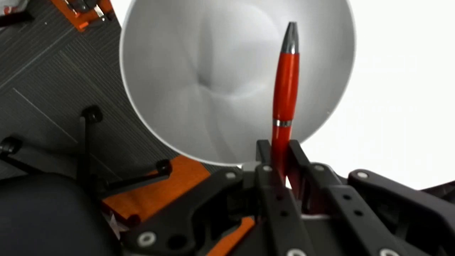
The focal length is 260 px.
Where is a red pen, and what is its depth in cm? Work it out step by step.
Pixel: (286, 80)
Opposite edges: (273, 98), (295, 101)
Size in pixels = √((295 − 273)² + (101 − 98)²) = 22 px
True size ≈ 1.2 cm
Distance = focal length × true size / size in pixels = 260 × 1.2 / 22 = 14.2 cm
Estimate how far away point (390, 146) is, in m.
0.324
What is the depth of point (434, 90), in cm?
29.0
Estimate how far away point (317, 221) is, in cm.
9.4
